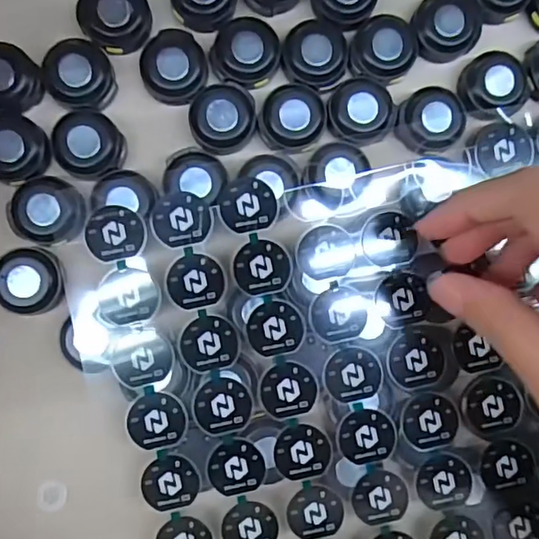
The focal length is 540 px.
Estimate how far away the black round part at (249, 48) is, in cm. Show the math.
Endpoints: (248, 16), (248, 89)
Real size ≈ 3.2 cm
Size in the image = 89 − 16 = 73 px
Depth = focal length × real size / size in the image = 540 × 3.2 / 73 = 23.7 cm
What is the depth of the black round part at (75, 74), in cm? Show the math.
Endpoints: (42, 74), (115, 74)
Real size ≈ 3.2 cm
Size in the image = 115 − 42 = 73 px
Depth = focal length × real size / size in the image = 540 × 3.2 / 73 = 23.7 cm
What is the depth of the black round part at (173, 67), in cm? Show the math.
Endpoints: (174, 28), (175, 105)
Real size ≈ 3.4 cm
Size in the image = √((175 − 174)² + (105 − 28)²) = 77 px
Depth = focal length × real size / size in the image = 540 × 3.4 / 77 = 23.8 cm
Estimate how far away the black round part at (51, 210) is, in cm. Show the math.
Endpoints: (6, 210), (85, 210)
Real size ≈ 3.4 cm
Size in the image = 85 − 6 = 79 px
Depth = focal length × real size / size in the image = 540 × 3.4 / 79 = 23.2 cm
